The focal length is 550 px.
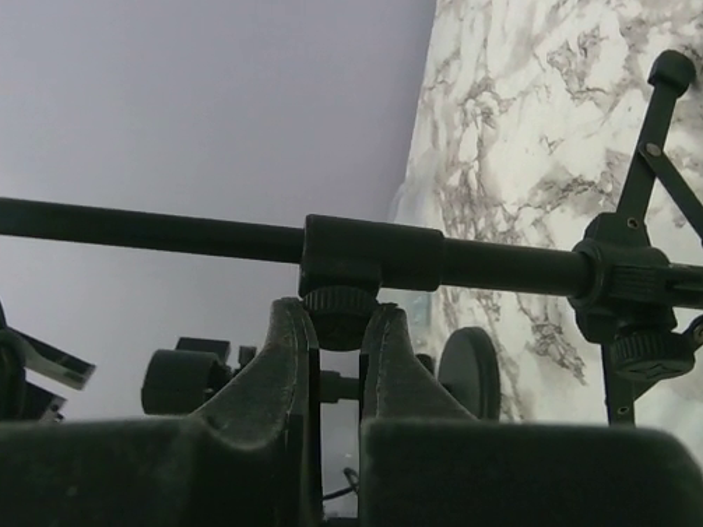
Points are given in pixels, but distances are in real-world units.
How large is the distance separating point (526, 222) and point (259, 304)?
0.60 metres

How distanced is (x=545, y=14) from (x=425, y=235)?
29.9 centimetres

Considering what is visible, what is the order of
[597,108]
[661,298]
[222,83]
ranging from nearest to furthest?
[661,298] < [597,108] < [222,83]

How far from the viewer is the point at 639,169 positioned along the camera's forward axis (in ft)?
0.63

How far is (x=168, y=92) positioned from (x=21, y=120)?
0.689ft

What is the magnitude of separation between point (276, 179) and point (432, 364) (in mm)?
412

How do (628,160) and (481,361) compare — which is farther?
(481,361)

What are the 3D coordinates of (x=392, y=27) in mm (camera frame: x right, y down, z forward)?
(58, -336, 765)

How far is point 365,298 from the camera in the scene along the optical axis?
0.14 m

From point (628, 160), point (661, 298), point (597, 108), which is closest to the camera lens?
point (661, 298)

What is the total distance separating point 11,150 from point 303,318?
0.84 metres

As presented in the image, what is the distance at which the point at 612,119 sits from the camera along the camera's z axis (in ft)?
0.92

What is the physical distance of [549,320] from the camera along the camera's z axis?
0.33m

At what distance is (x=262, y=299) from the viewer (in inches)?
35.34

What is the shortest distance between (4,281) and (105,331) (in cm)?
16.5

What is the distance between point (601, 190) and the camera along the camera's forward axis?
285 mm

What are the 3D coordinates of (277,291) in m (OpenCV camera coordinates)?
(-0.119, 0.045, 0.893)

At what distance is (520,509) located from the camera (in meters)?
0.03

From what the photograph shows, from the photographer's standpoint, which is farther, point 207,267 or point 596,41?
point 207,267

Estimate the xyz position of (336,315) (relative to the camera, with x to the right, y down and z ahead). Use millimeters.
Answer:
(-4, 12, 131)

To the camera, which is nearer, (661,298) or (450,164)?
(661,298)

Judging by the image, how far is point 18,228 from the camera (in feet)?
0.53

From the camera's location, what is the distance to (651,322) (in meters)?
0.16
